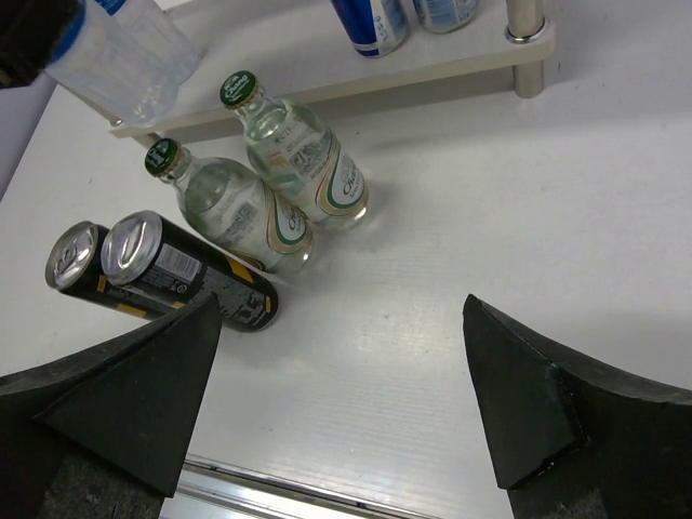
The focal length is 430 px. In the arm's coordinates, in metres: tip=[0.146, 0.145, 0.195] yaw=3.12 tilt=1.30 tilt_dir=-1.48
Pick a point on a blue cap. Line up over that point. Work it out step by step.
Blue cap: pixel (72, 31)
Where the gripper would land: (452, 376)
Offset right in the picture ≈ -0.202 m
Offset up in the picture ≈ 0.219 m
Picture right, in the arm's axes = (cos(yaw), sin(yaw)) = (cos(3.12), sin(3.12)) = (-1.000, 0.022)
Picture up, in the arm's axes = (-sin(yaw), cos(yaw)) = (-0.022, -1.000)
Move = offset right × picture right + offset up × picture up = -0.202 × (-1.000, 0.022) + 0.219 × (-0.022, -1.000) = (0.197, -0.223) m
Target = tip + move = (0.146, 0.145) + (0.197, -0.223) = (0.343, -0.078) m
Length of the move = √(0.197² + (-0.223)²) = 0.298 m
Lined up to begin with (within 0.02 m)? 0.298 ≥ 0.02, so no
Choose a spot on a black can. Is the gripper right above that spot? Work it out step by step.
Black can: pixel (72, 265)
Where the gripper would land: (452, 376)
Offset right in the picture ≈ -0.236 m
Offset up in the picture ≈ 0.071 m
Picture right, in the arm's axes = (cos(yaw), sin(yaw)) = (cos(3.12), sin(3.12)) = (-1.000, 0.022)
Picture up, in the arm's axes = (-sin(yaw), cos(yaw)) = (-0.022, -1.000)
Move = offset right × picture right + offset up × picture up = -0.236 × (-1.000, 0.022) + 0.071 × (-0.022, -1.000) = (0.234, -0.076) m
Target = tip + move = (0.146, 0.145) + (0.234, -0.076) = (0.380, 0.069) m
Length of the move = √(0.234² + (-0.076)²) = 0.246 m
Lined up (within 0.02 m)? 0.246 ≥ 0.02, so no
